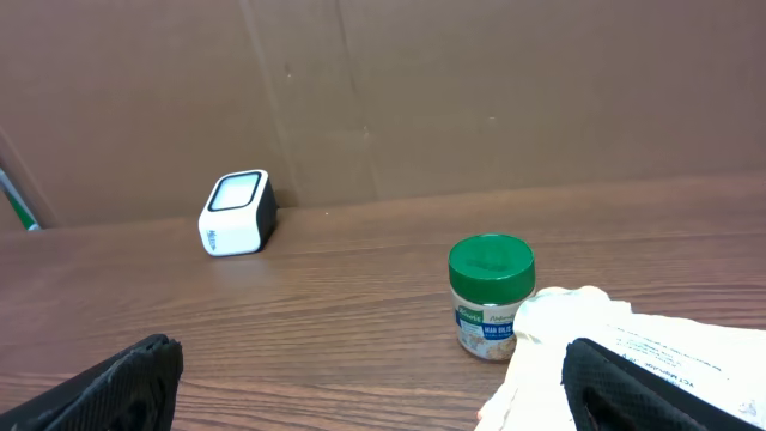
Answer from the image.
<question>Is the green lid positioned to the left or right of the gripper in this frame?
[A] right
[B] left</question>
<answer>A</answer>
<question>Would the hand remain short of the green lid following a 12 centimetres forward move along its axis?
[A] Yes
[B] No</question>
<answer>A</answer>
